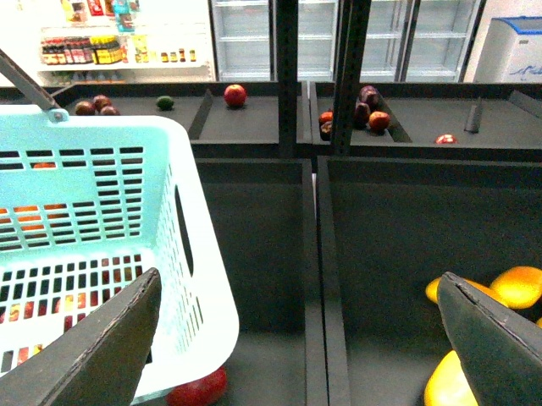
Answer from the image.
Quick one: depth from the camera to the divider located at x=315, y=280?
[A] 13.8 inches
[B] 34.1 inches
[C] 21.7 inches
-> C
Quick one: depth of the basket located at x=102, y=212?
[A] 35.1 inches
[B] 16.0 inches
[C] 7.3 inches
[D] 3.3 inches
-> B
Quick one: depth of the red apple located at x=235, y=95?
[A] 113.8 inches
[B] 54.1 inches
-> B
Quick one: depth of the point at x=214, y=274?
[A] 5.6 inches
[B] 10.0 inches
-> B
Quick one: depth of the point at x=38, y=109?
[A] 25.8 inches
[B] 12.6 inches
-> B
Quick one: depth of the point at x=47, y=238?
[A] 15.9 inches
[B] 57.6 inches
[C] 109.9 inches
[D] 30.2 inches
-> A
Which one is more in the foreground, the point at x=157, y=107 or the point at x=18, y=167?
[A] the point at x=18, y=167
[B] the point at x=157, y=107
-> A
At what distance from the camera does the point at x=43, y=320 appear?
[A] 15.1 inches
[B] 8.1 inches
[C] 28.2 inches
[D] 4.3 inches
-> A
